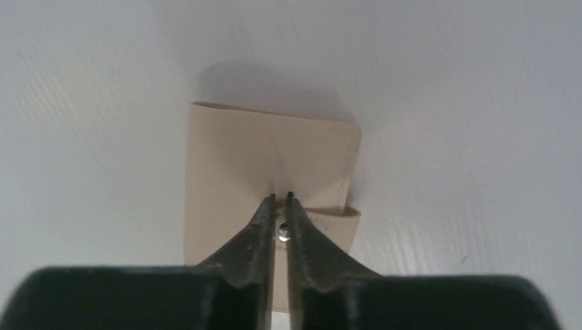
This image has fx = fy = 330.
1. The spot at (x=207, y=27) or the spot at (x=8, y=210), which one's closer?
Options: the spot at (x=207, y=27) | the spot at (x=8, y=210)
the spot at (x=207, y=27)
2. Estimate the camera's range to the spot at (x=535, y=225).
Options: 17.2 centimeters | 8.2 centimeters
17.2 centimeters
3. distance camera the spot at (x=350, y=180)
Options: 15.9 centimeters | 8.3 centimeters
15.9 centimeters
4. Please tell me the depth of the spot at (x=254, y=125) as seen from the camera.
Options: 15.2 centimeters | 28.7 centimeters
15.2 centimeters
